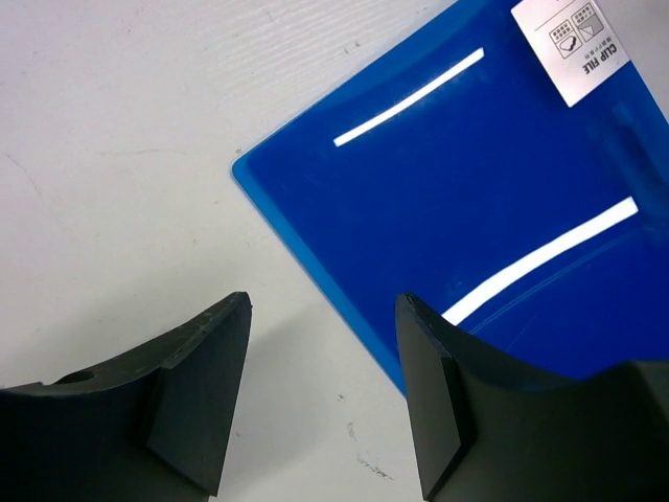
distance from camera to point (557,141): 26.2 centimeters
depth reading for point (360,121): 23.6 centimeters
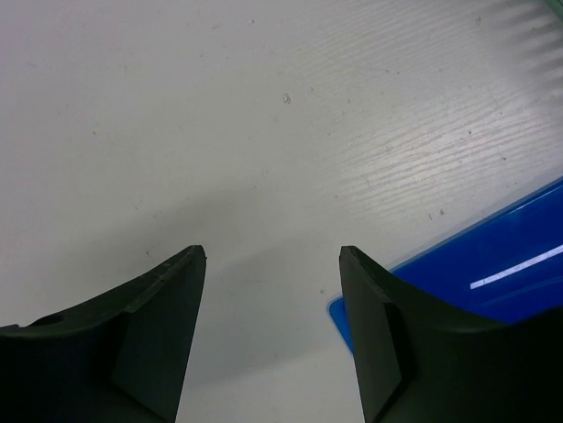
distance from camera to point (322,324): 23.9 centimeters
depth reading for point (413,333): 6.6 centimeters
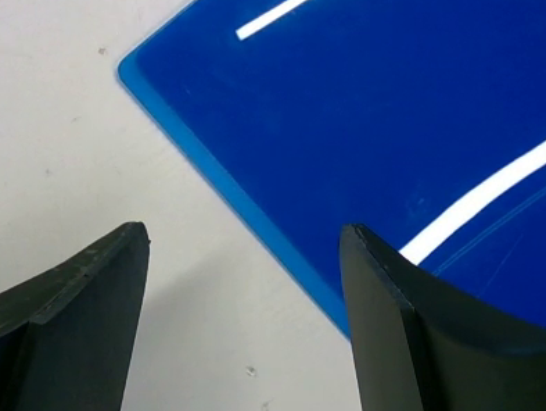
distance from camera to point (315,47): 23.8 centimeters
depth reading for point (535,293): 27.1 centimeters
